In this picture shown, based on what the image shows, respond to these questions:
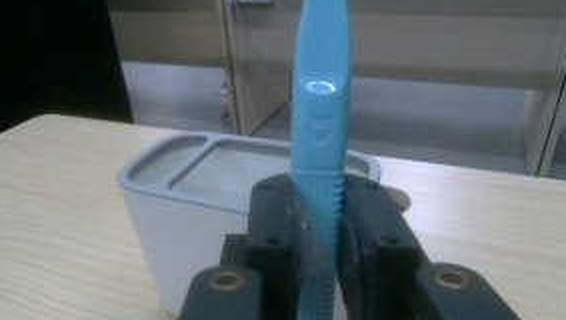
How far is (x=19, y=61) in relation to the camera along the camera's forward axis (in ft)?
4.492

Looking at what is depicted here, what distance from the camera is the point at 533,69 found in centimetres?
135.6

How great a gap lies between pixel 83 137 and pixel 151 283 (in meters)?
0.328

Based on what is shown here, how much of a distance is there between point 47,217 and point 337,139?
0.419 meters

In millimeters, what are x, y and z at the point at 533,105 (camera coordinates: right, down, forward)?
(947, -207, 1669)

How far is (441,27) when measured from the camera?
1.389 m

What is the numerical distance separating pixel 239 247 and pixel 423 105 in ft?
7.230

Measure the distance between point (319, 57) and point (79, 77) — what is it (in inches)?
62.37

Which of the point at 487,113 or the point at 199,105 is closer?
the point at 487,113

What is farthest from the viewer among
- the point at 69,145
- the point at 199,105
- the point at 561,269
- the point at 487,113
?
the point at 199,105

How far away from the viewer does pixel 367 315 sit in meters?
0.076

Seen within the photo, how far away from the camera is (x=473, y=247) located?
1.150 ft

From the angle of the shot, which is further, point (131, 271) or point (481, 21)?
point (481, 21)

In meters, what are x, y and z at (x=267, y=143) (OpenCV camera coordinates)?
(-0.011, -0.011, 0.286)

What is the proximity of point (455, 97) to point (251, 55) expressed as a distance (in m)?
1.103

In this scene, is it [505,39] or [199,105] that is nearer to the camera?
[505,39]

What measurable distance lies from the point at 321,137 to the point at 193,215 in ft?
0.509

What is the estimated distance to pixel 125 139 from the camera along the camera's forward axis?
57.3cm

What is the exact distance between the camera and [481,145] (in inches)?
69.91

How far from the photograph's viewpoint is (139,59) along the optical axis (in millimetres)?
1889

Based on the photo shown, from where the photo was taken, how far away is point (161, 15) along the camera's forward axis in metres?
1.729

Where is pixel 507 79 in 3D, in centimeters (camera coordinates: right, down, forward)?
(70.9, -25.5, 139.8)

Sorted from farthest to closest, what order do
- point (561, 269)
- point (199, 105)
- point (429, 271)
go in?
point (199, 105)
point (561, 269)
point (429, 271)
